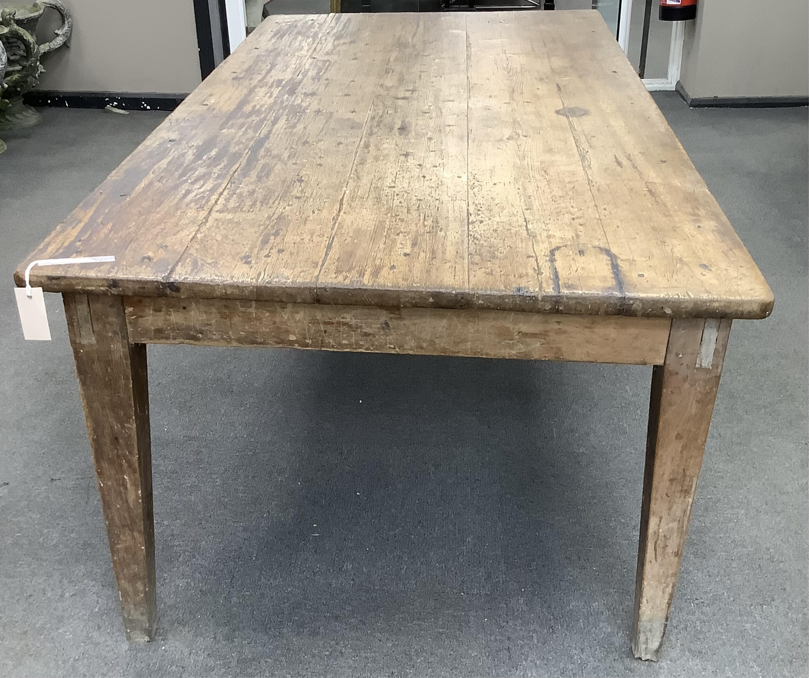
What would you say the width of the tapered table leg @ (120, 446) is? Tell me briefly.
9 cm, roughly.
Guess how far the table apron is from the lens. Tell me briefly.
167 cm.
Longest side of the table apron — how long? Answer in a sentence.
My estimate is 76 cm.
